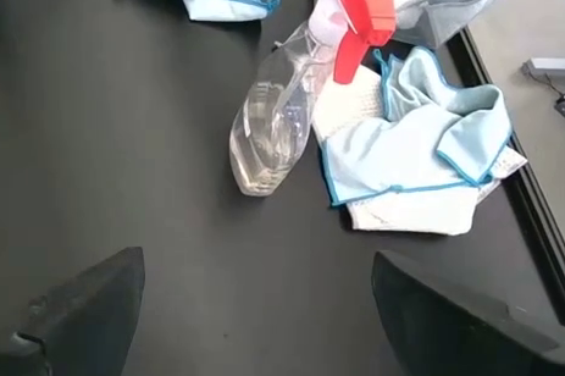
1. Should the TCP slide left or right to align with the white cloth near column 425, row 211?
Right, I think.
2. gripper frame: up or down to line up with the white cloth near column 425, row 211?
It's down.
